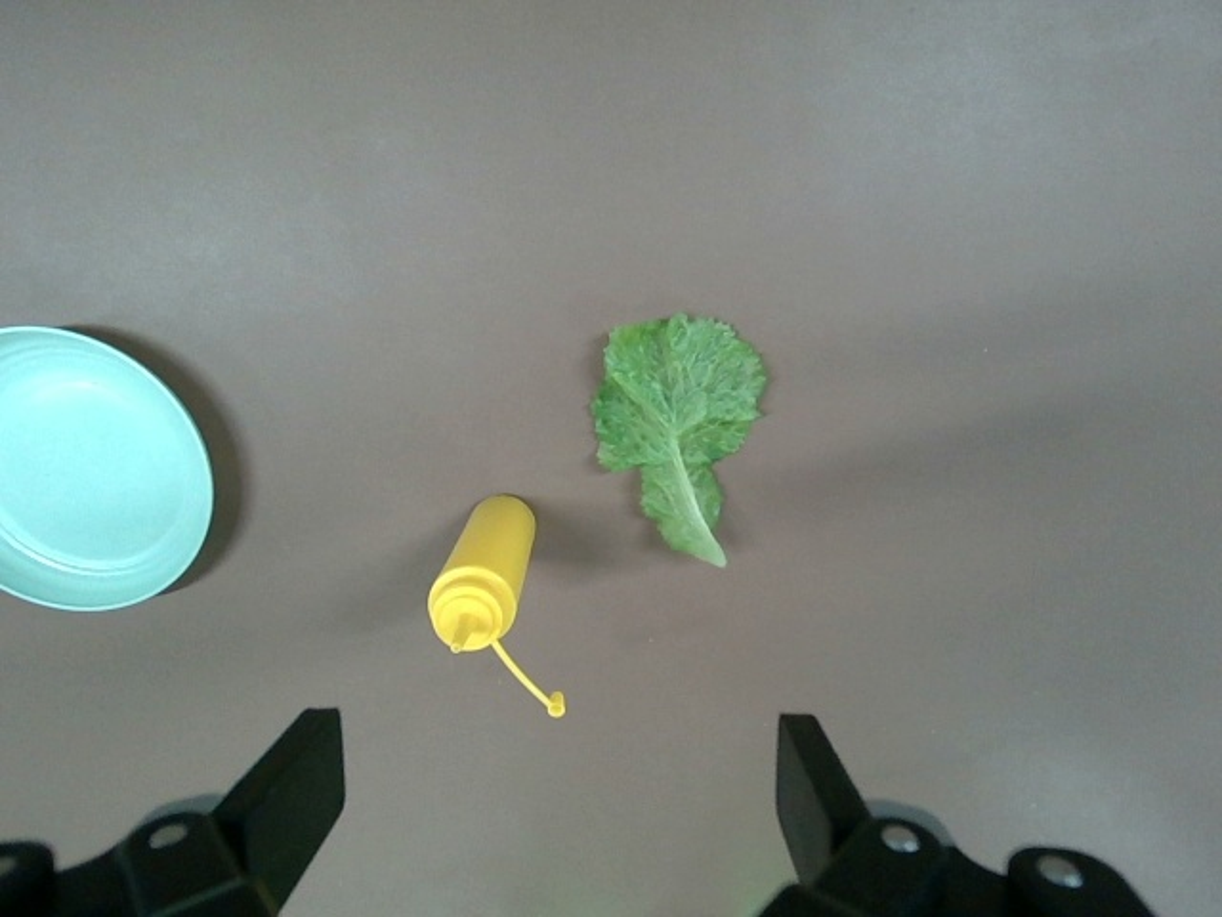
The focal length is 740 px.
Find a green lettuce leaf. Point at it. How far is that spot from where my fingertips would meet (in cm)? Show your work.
Where the fingertips would meet: pixel (567, 730), depth ≈ 16.4 cm
Green lettuce leaf: pixel (676, 411), depth ≈ 49.1 cm
Forward = object depth − fingertip depth = 49.1 − 16.4 = 32.7 cm
Right of the fingertips ≈ 5.1 cm
Down from the fingertips ≈ -9.3 cm
Distance = √(forward² + right² + down²) = √(32.7² + 5.1² + (-9.3)²) = 34.4 cm
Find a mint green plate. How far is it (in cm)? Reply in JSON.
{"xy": [88, 470], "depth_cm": 51.3}
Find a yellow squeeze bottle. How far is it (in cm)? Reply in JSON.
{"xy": [478, 575], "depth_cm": 39.6}
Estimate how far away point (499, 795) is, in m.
0.599
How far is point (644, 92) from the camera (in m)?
0.460
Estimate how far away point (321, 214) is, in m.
0.477
